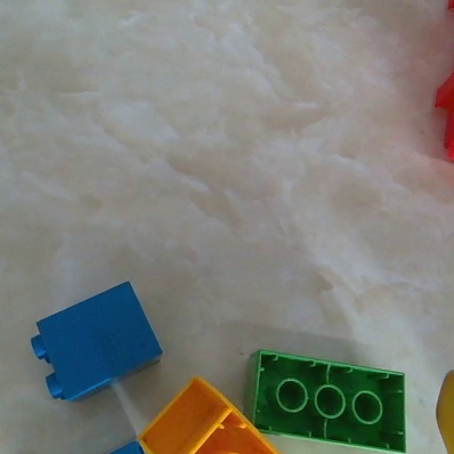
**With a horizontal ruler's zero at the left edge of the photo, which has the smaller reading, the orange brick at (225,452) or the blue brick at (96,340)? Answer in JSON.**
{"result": "the blue brick"}

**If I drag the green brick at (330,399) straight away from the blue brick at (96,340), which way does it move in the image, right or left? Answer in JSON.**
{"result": "right"}

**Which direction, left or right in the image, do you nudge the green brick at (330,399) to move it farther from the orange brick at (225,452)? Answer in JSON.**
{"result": "right"}

